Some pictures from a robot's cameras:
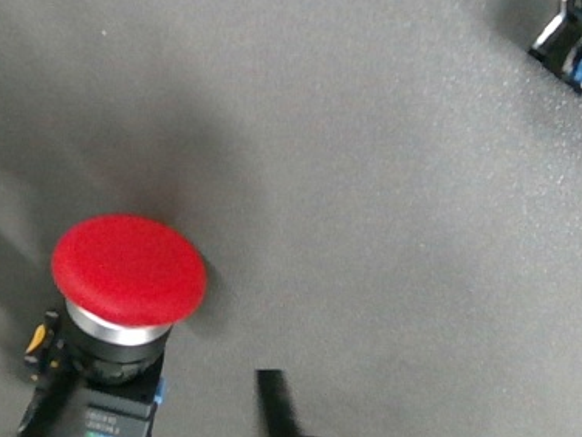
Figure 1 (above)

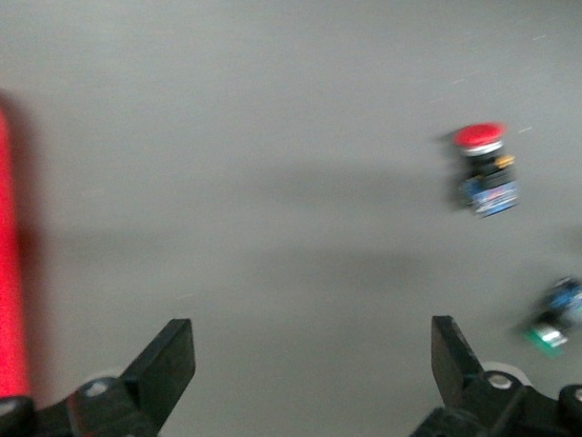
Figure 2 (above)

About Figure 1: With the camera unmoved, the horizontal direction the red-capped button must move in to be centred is right.
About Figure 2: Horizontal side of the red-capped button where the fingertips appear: left
